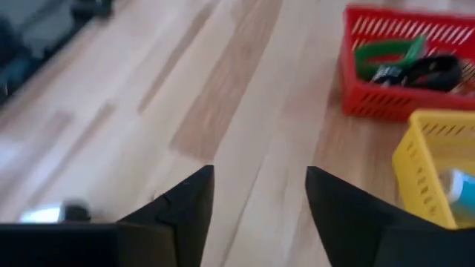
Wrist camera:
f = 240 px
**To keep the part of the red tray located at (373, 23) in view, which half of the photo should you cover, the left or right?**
left

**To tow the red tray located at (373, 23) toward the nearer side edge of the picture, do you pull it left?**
no

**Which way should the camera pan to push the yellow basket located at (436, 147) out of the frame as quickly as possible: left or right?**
left

